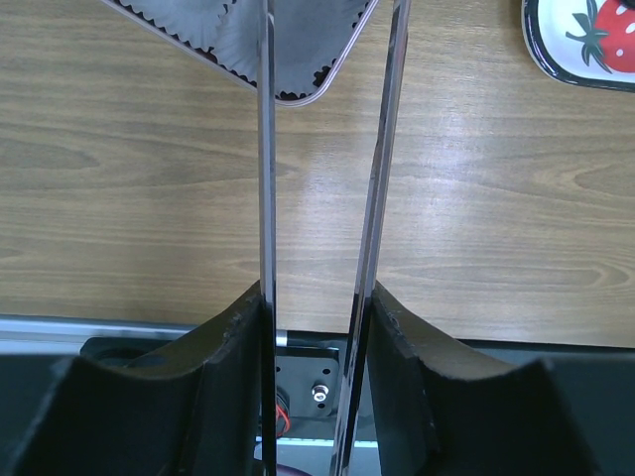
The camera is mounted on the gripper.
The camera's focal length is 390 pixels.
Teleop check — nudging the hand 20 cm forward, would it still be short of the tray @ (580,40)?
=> no
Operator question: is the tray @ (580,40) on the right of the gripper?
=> yes
